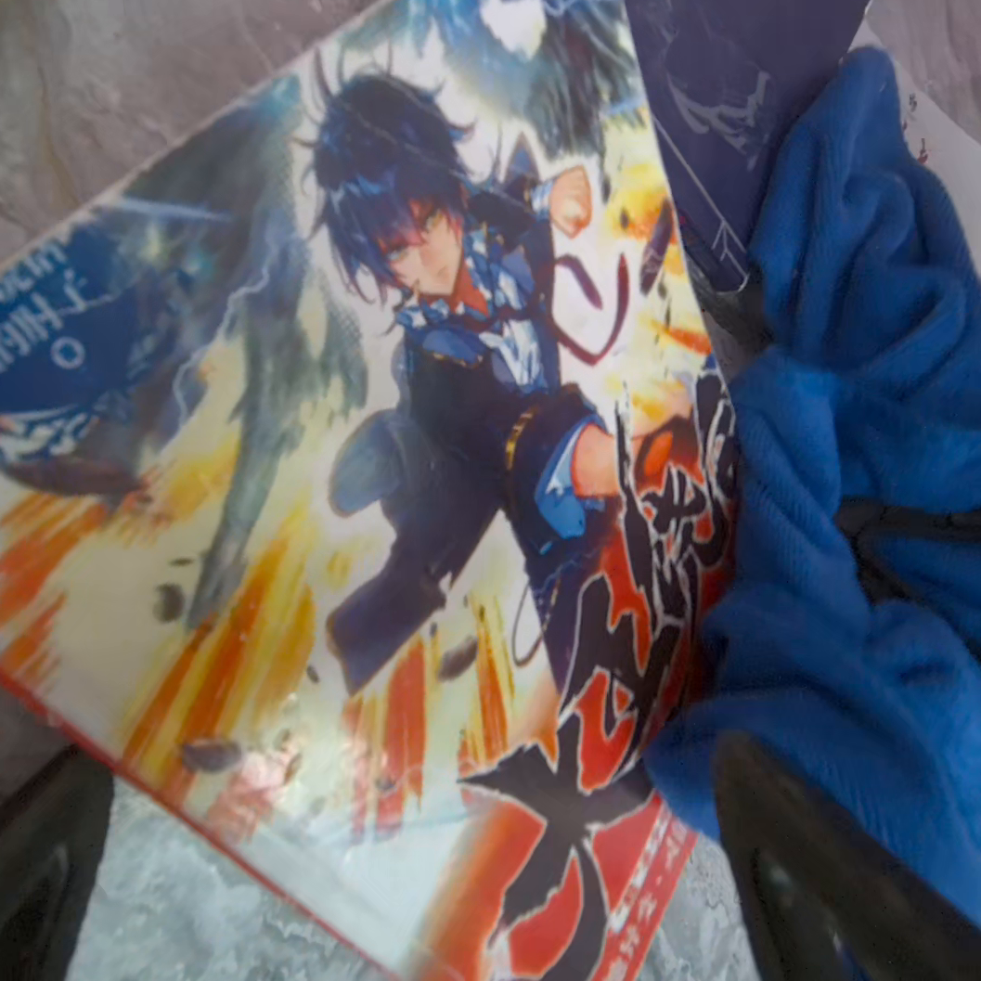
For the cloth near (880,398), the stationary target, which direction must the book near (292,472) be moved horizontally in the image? right
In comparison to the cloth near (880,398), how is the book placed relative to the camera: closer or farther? closer
